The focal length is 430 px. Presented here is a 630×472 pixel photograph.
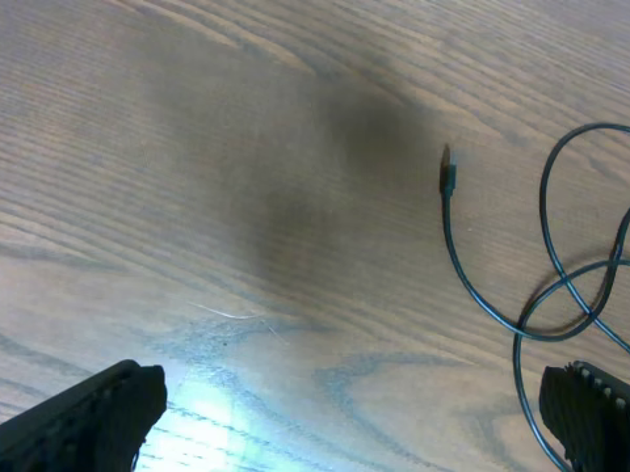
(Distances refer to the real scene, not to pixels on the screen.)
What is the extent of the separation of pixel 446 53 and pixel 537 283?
7.99 inches

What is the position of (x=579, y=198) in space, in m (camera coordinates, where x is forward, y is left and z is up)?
(0.333, -0.220, 0.031)

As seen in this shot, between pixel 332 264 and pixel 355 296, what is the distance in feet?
0.092

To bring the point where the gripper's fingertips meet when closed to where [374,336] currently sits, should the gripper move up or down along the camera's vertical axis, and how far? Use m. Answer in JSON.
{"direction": "down", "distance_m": 0.037}

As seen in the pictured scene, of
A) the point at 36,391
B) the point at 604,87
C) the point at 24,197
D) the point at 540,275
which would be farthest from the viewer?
the point at 604,87

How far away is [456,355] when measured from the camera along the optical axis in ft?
0.986

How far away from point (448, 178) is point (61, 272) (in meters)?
0.275

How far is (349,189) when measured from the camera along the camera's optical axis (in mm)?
316

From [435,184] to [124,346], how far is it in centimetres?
24.5

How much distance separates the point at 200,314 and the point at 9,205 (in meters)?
0.141

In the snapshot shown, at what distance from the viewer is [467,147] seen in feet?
1.089

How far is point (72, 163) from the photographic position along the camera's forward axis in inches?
11.92

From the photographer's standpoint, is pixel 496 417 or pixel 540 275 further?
pixel 540 275

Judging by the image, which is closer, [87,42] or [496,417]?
[496,417]

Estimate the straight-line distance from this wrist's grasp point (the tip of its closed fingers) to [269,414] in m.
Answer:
0.210

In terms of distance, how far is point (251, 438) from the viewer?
280 millimetres

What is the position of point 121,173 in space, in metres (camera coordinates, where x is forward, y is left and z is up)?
(0.304, 0.131, 0.043)

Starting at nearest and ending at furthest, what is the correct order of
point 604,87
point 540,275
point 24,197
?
1. point 24,197
2. point 540,275
3. point 604,87

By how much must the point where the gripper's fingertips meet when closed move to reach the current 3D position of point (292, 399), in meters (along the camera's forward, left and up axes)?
(0.191, 0.023, -0.075)

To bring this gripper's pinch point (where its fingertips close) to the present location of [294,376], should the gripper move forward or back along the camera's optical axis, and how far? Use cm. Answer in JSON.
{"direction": "forward", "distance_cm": 19.4}

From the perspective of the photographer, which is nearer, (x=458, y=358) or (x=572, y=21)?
(x=458, y=358)

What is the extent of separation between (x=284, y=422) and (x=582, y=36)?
1.351ft

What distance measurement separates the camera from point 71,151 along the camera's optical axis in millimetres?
304

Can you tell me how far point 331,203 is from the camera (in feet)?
1.028

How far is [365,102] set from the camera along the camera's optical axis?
1.085 ft

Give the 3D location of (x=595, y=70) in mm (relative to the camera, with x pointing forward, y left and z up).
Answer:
(359, -252, 150)

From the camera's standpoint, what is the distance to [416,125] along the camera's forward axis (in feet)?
1.087
